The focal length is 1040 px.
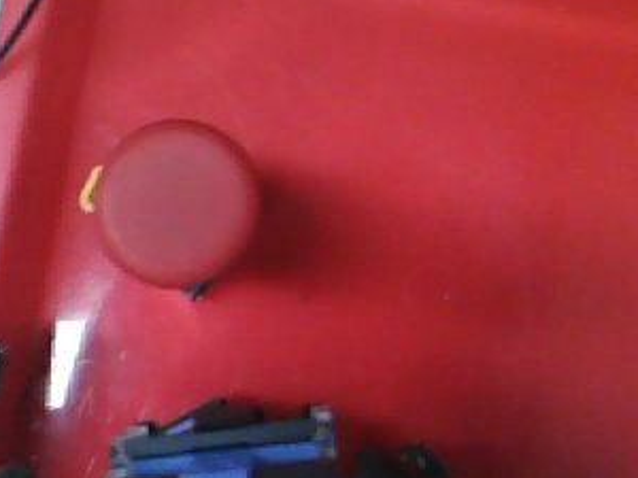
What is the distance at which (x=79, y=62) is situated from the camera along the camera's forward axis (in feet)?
1.001

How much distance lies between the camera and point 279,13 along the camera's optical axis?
12.59 inches

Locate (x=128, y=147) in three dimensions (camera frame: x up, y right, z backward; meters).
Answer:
(0.021, -0.043, -0.237)

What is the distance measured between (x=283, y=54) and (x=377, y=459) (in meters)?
0.219

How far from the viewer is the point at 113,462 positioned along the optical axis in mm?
126

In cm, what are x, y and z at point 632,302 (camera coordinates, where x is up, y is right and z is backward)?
(-1.9, 9.2, -32.8)

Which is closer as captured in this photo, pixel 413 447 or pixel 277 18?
pixel 413 447

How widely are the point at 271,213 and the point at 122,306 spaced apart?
0.053 metres

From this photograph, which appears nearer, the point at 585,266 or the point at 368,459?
the point at 368,459

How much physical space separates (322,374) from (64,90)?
0.370 ft

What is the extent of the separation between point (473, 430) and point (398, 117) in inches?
3.77

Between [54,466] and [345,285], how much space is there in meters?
0.101

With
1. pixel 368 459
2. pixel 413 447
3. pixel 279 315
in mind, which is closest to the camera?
pixel 368 459

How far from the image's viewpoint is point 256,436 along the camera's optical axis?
0.130 m

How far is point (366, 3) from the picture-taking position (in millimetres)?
324

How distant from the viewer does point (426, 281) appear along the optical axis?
1.048 feet

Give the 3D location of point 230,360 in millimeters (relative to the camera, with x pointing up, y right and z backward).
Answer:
(-36, -26, -309)

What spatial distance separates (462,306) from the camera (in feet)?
1.051

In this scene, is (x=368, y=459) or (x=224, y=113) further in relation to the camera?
(x=224, y=113)

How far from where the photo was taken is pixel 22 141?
279 millimetres

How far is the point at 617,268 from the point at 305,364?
0.098m

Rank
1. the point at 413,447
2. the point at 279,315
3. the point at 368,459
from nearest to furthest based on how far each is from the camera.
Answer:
the point at 368,459 → the point at 413,447 → the point at 279,315

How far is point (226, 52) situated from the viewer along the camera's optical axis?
1.038 feet
